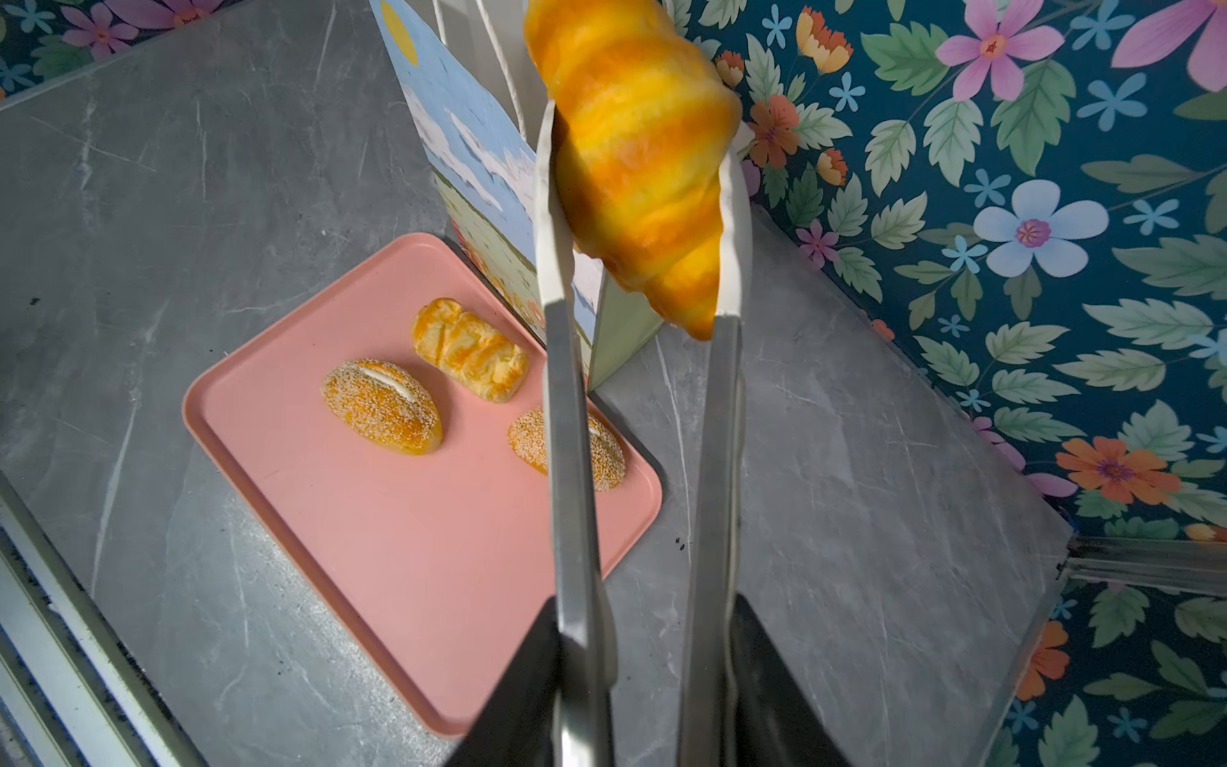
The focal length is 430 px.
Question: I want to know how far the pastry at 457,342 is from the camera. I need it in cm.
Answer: 40.1 cm.

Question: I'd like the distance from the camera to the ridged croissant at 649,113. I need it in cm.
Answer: 10.5 cm.

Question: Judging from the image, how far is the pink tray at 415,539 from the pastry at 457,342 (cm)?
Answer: 17.2 cm.

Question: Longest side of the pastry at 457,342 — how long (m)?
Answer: 0.113 m.

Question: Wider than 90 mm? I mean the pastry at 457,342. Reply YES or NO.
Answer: NO.

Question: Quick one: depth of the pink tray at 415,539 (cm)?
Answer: 39.1 cm.

